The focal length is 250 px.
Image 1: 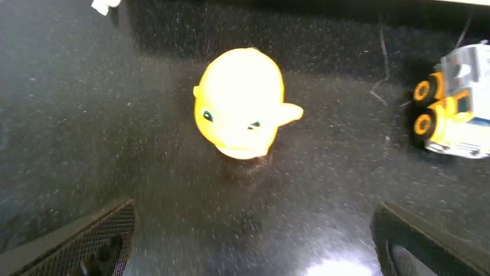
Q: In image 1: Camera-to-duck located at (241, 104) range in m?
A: About 0.147 m.
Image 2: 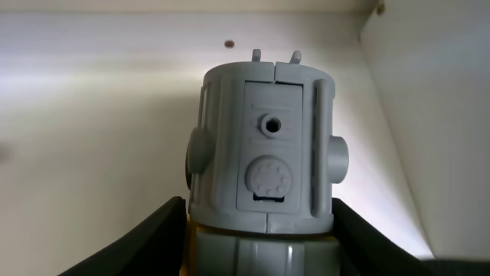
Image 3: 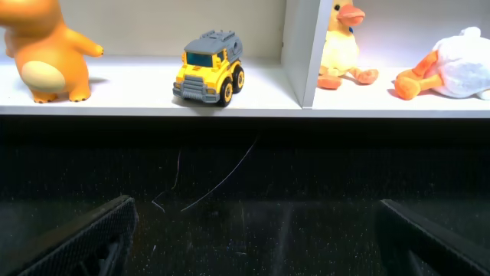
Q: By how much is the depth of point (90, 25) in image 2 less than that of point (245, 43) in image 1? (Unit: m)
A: 0.133 m.
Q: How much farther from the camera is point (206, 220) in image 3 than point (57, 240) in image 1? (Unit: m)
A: 0.206 m.
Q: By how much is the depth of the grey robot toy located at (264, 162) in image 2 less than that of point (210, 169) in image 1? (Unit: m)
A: 0.205 m.
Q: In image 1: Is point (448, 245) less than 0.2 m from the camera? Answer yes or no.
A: Yes.
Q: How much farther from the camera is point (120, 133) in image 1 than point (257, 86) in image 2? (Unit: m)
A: 0.217 m.
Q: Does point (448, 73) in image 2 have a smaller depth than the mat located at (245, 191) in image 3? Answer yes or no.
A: Yes.
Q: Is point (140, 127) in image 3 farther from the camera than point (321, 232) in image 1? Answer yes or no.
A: Yes.
